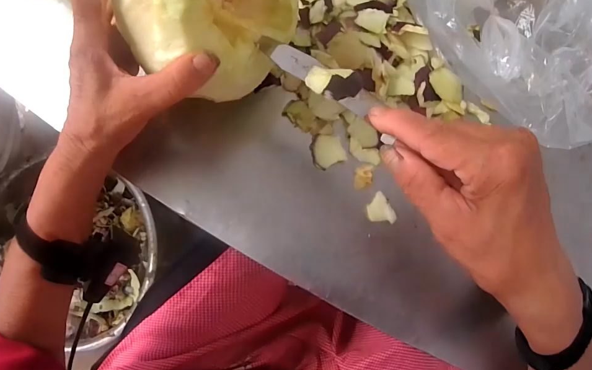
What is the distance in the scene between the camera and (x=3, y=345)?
213mm

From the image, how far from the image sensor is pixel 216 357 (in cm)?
38.0

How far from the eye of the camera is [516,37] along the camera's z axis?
0.277 metres

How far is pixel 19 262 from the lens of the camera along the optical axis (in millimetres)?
230

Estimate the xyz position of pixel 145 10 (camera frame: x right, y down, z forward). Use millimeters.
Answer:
(-87, -104, 197)

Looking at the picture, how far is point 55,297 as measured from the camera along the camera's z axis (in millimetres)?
248

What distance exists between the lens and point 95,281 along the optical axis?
11.33 inches

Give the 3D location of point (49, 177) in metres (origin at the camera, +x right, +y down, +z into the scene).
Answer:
(-0.168, -0.001, 0.224)

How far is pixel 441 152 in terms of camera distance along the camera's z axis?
18.0 cm

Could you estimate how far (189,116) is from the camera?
0.292m

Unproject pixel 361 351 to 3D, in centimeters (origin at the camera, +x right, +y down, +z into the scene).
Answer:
(8.8, 20.6, 44.1)

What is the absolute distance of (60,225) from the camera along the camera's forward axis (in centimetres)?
23.2
